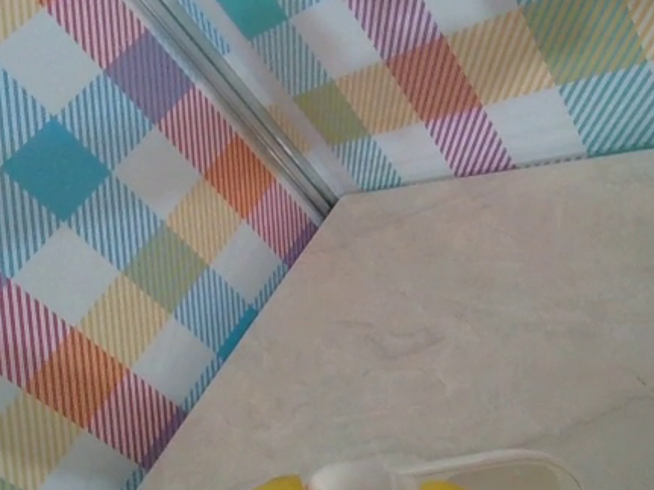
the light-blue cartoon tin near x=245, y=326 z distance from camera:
light-blue cartoon tin not visible
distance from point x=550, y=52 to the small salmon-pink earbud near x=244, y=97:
small salmon-pink earbud not found
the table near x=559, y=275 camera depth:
515mm
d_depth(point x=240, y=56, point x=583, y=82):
251mm
